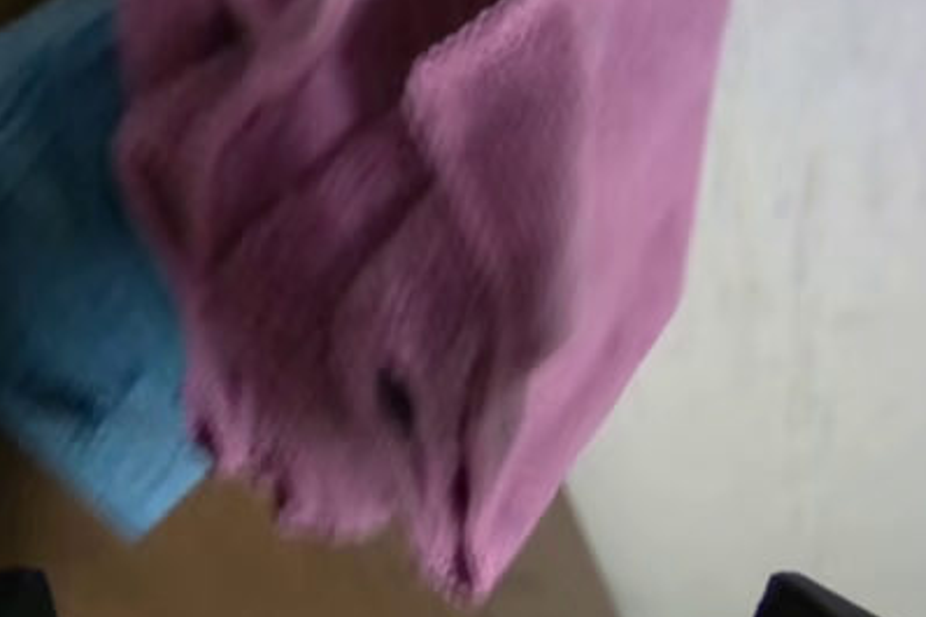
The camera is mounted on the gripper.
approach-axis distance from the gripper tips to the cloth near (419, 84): 0.037 m
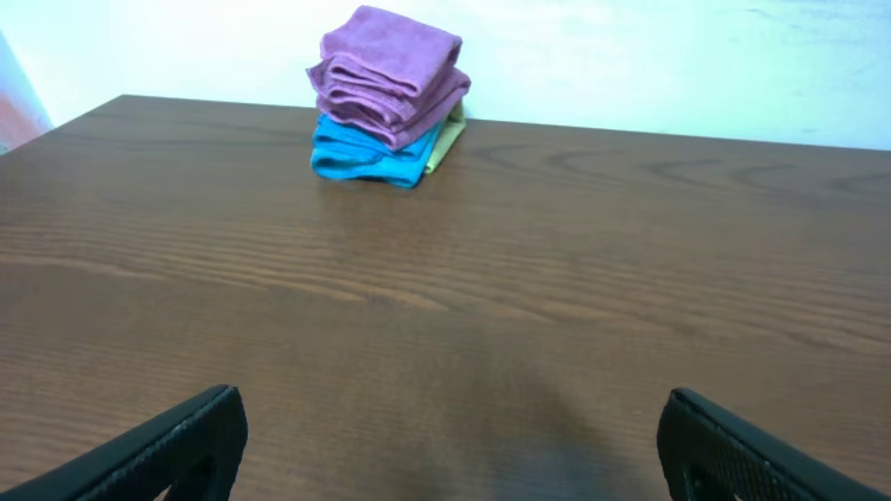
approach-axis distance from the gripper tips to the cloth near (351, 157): 0.377 m
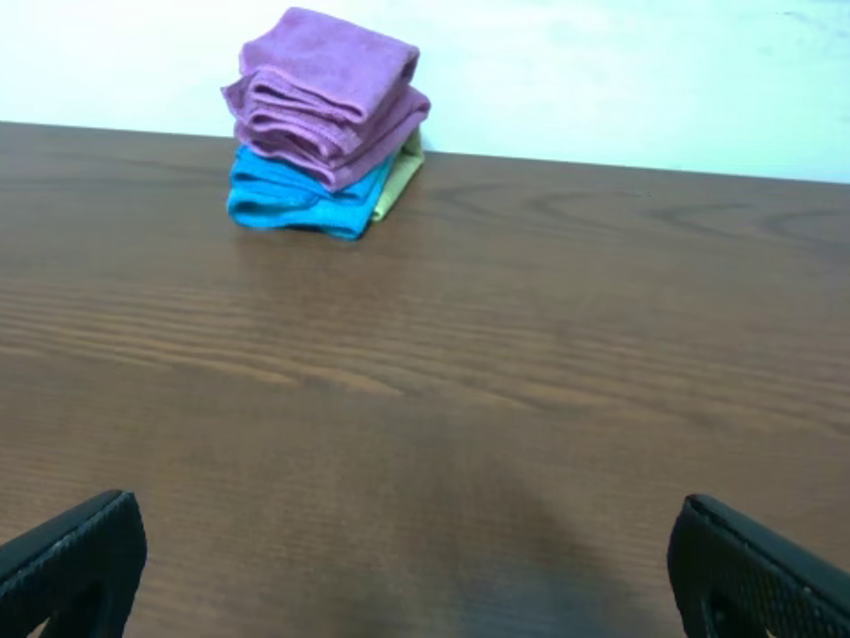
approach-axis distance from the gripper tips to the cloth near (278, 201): 0.377 m
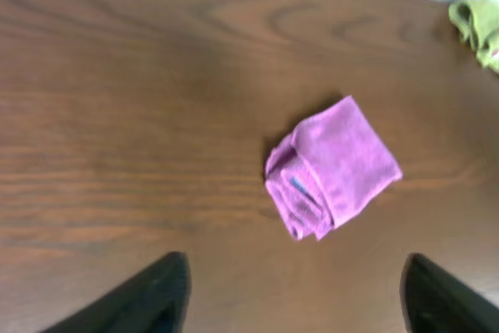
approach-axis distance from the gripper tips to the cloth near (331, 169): 0.230 m
